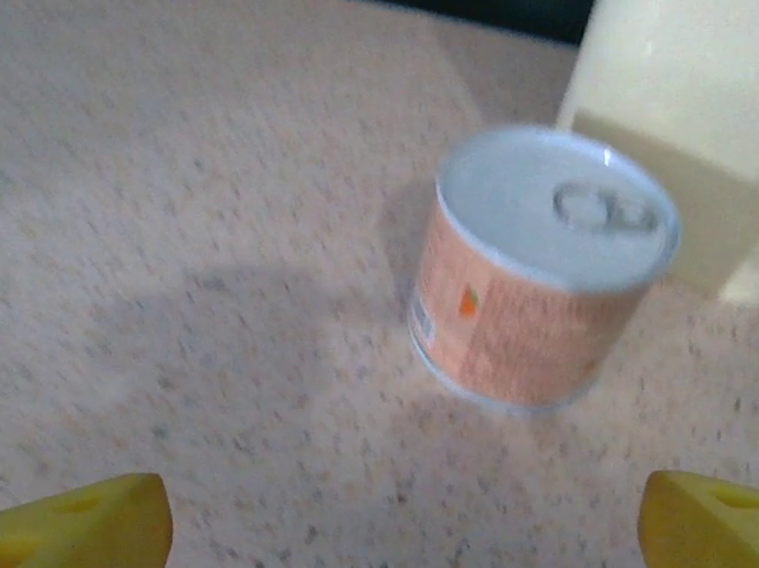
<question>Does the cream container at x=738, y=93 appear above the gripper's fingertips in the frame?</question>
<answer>Yes.</answer>
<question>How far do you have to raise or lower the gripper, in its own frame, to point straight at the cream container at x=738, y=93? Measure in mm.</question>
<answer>Go 41 mm up.</answer>
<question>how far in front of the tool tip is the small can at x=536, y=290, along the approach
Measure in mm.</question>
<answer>Estimated 76 mm.</answer>
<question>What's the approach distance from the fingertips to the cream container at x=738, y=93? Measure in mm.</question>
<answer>140 mm or so.</answer>
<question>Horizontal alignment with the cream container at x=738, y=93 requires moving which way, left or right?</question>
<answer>Pretty sure it's right.</answer>
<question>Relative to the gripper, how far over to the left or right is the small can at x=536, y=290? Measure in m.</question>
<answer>From here, 0.037 m right.</answer>
